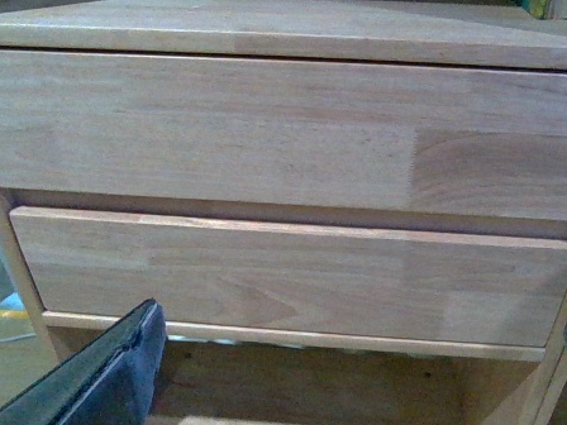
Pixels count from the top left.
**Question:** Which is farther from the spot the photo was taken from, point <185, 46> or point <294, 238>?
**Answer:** point <294, 238>

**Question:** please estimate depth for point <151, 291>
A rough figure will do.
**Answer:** 55 centimeters

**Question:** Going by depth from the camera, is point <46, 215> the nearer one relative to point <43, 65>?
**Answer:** no

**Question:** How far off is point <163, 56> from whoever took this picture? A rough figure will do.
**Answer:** 41 centimeters

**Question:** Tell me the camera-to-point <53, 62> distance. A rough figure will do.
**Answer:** 43 centimeters

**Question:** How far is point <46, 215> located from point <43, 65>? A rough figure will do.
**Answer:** 16 centimeters

